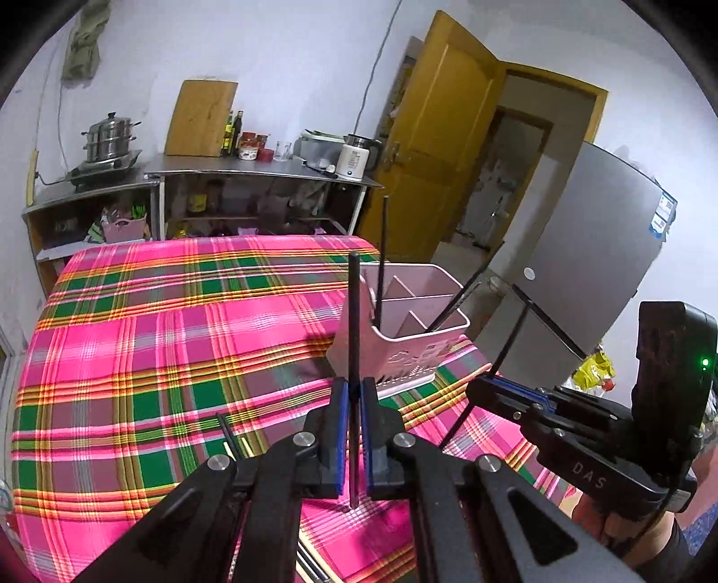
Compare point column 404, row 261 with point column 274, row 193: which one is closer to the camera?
Point column 274, row 193.

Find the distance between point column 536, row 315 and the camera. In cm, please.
101.0 centimeters.

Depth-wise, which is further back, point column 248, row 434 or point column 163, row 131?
Point column 163, row 131.

